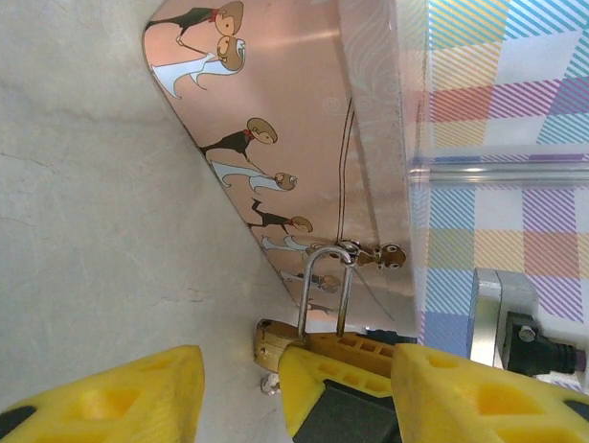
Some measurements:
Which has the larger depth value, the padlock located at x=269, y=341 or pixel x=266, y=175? Probably the padlock located at x=269, y=341.
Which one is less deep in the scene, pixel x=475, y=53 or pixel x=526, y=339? Pixel x=526, y=339 is nearer the lens.
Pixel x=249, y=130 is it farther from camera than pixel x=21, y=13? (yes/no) yes
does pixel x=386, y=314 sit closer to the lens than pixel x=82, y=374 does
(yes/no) no
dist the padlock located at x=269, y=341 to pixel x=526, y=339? Roughly 12.3 cm.
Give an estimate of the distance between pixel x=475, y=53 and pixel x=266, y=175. roughly 48.9 cm
